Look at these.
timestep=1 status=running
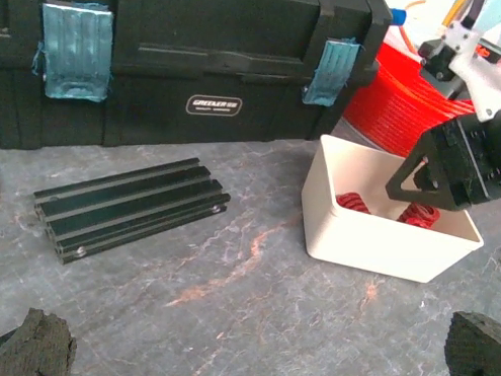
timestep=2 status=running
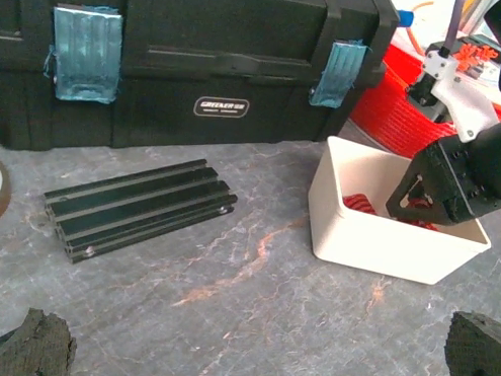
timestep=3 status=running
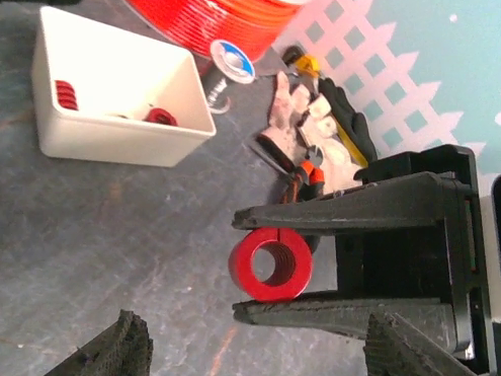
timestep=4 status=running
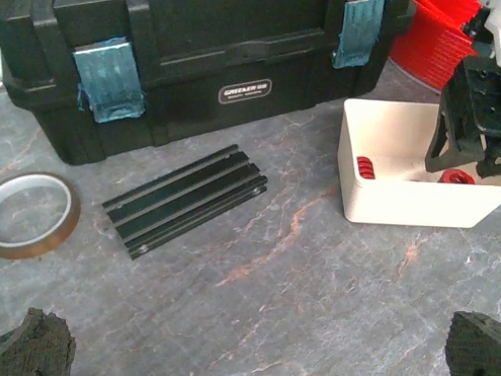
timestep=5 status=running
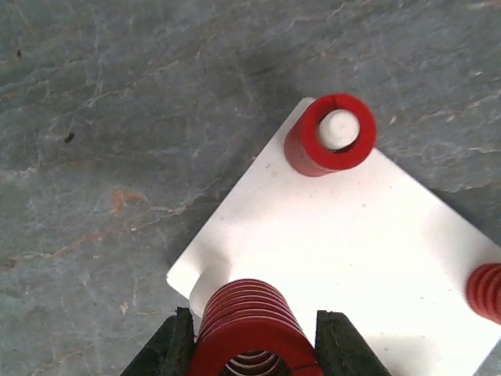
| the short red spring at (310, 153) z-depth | 15.2 cm |
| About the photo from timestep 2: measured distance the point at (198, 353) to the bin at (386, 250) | 18.3 cm |
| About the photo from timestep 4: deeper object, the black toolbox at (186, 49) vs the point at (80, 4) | the black toolbox at (186, 49) |
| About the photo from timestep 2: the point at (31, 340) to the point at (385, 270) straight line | 33.6 cm |
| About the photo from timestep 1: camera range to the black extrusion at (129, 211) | 32.3 cm |
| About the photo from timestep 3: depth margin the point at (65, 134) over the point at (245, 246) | 16.9 cm |
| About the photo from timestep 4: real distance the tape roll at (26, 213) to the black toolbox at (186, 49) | 21.8 cm |
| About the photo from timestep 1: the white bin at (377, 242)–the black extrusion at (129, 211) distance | 20.8 cm |
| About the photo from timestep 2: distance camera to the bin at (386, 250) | 34.5 cm |
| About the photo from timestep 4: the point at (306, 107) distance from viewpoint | 49.6 cm |
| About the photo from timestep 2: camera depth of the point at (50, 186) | 34.3 cm |
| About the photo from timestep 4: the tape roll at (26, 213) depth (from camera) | 39.3 cm |
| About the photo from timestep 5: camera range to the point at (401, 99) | 22.2 cm |
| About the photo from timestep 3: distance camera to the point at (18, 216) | 31.1 cm |
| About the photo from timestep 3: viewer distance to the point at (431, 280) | 16.1 cm |
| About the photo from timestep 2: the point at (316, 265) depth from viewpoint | 36.1 cm |
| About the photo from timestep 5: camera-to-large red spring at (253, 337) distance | 8.2 cm |
